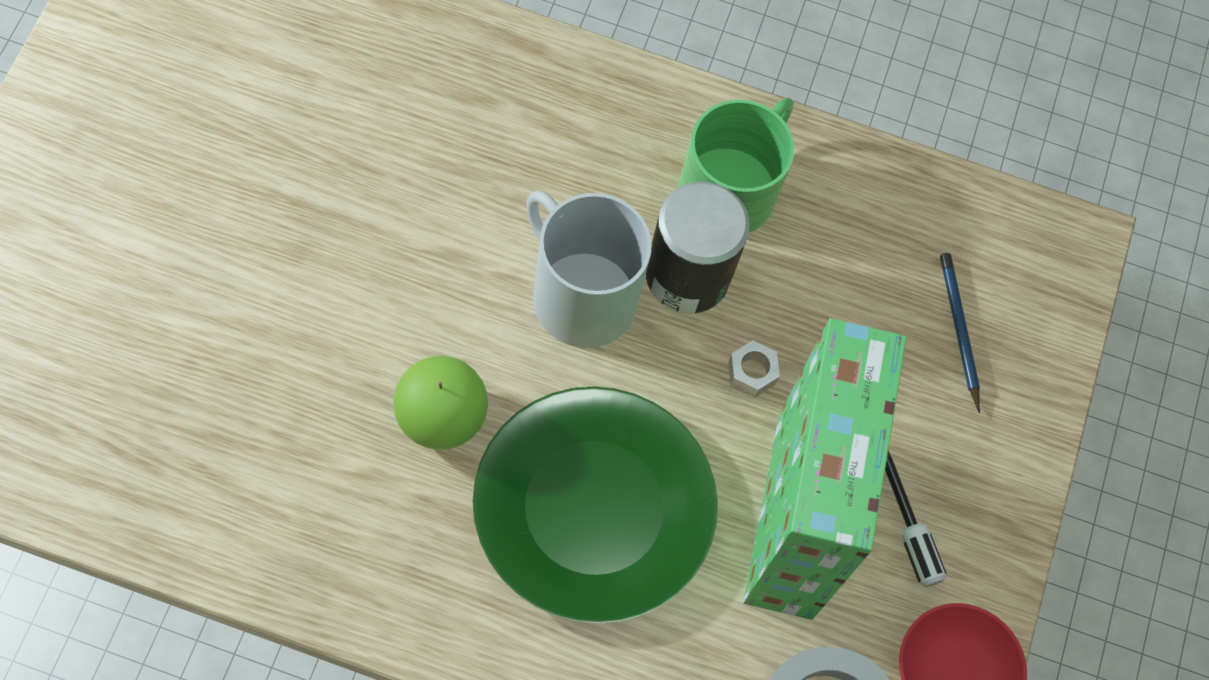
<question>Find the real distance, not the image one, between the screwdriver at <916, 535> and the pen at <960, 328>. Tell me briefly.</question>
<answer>The Euclidean distance from the screwdriver at <916, 535> to the pen at <960, 328> measures 0.20 meters.</answer>
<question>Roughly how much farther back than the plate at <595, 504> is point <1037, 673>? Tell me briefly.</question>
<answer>Along the optical axis, point <1037, 673> is offset behind the plate at <595, 504> by 0.78 meters.</answer>
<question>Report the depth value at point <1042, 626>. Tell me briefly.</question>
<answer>Point <1042, 626> is at a depth of 2.21 meters.</answer>
